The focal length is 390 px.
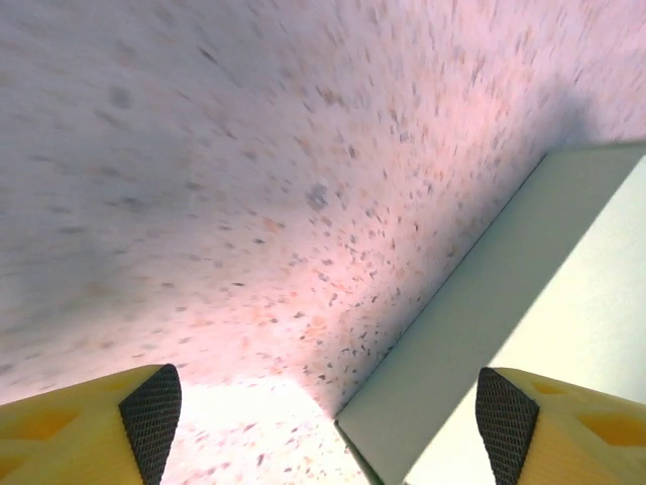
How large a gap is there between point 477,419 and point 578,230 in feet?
0.267

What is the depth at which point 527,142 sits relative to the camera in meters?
0.169

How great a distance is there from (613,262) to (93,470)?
17.0 cm

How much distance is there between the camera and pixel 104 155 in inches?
4.10

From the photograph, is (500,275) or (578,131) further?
(578,131)

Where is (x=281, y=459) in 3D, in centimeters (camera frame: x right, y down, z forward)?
(-1.5, 7.9, 14.2)

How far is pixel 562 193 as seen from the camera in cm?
15.3

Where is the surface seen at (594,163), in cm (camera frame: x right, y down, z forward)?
(10.6, -3.1, 15.2)

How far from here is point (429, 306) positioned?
0.160 meters

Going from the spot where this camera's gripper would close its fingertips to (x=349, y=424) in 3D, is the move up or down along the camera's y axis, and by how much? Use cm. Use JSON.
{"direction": "down", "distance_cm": 3.2}

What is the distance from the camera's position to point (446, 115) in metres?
0.149

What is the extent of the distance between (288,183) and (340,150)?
0.022 metres

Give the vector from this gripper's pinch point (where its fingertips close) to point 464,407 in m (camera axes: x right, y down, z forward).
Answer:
(0.043, 0.017, 0.028)

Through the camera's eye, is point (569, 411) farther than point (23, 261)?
No

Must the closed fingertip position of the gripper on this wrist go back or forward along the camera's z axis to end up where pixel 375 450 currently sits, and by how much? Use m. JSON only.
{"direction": "forward", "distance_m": 0.035}

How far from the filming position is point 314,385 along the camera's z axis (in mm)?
143

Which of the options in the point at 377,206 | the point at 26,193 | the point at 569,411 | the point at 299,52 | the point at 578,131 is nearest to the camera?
the point at 569,411

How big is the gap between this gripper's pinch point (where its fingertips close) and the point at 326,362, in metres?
0.052

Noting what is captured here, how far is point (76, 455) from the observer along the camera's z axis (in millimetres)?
56

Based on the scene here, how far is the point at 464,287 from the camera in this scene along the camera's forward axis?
0.154 m

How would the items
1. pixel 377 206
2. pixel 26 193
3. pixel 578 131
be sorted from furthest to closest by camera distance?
pixel 578 131 → pixel 377 206 → pixel 26 193

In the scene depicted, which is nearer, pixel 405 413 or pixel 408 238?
pixel 405 413

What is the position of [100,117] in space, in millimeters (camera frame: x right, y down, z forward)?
(-59, -33, 102)

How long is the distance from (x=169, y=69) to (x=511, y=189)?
0.463 feet

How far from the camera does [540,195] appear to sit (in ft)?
0.527

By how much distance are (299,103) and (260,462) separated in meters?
0.124

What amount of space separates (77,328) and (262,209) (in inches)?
2.45
